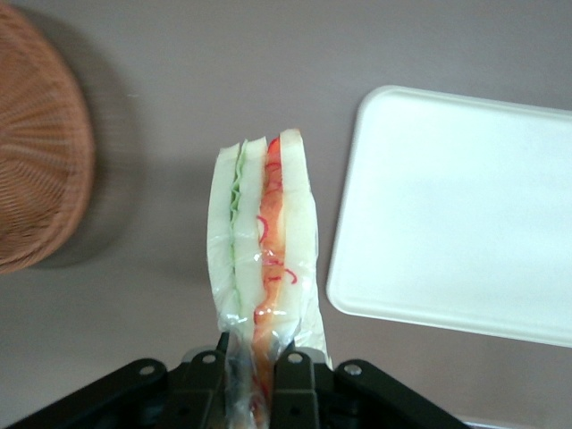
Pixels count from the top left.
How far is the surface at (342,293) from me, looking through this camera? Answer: approx. 16.9 inches
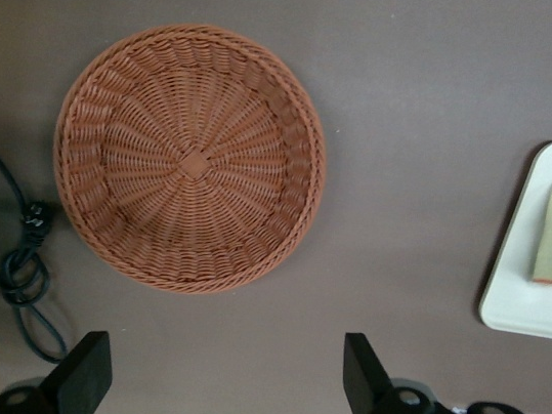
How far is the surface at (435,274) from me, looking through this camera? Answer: approx. 21.5 inches
